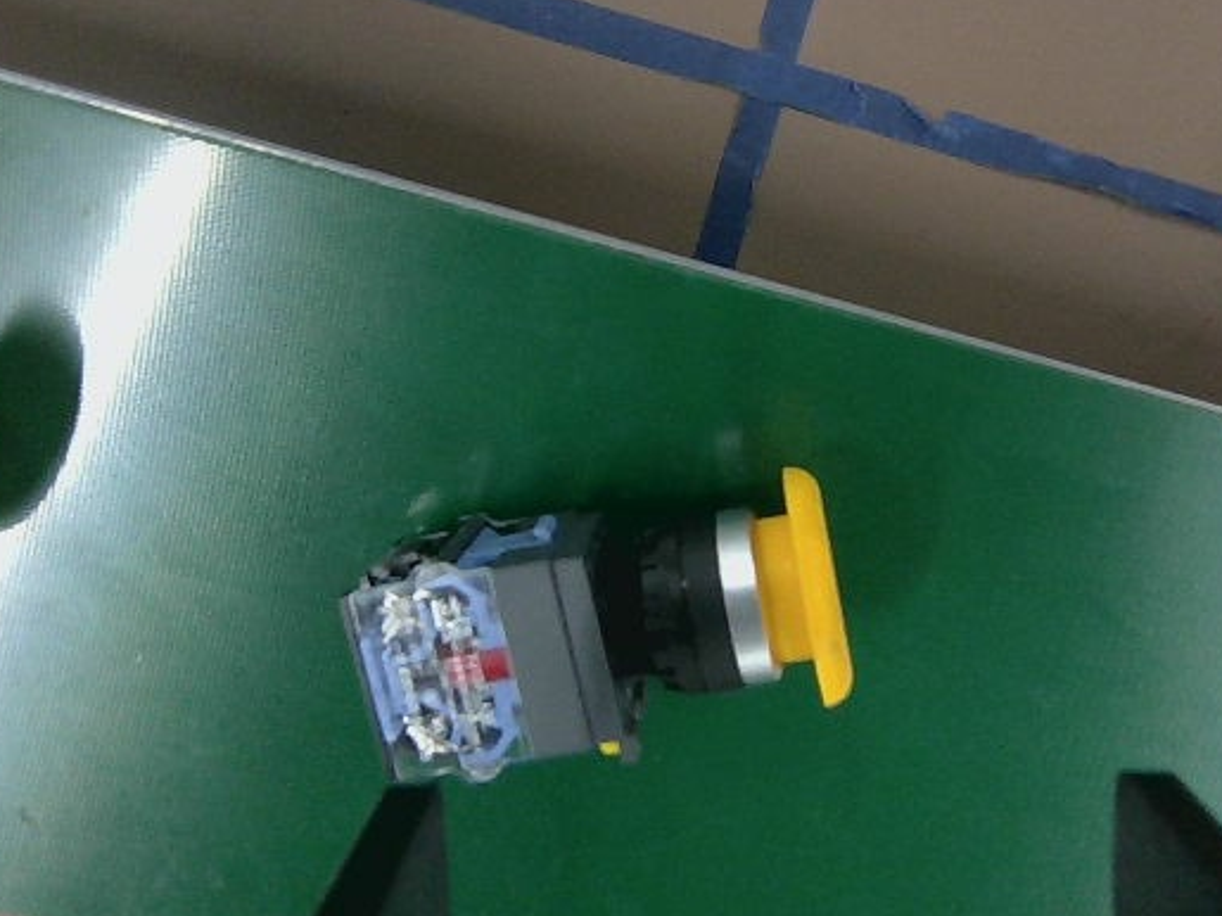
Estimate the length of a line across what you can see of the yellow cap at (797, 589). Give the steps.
Physical span ≈ 1.2 cm
Edges: (759, 596), (836, 582)
Span in pixels = √((836 − 759)² + (596 − 582)²) = 78 px
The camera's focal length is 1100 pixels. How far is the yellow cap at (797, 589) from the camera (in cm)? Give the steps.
Depth = focal length × physical span / span in pixels = 1100 × 1.2 / 78 = 16.9 cm
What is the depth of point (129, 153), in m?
0.18
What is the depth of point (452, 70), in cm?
24.9
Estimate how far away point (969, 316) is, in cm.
26.2
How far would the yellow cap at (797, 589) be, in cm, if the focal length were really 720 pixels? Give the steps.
Depth = focal length × physical span / span in pixels = 720 × 1.2 / 78 = 11.1 cm
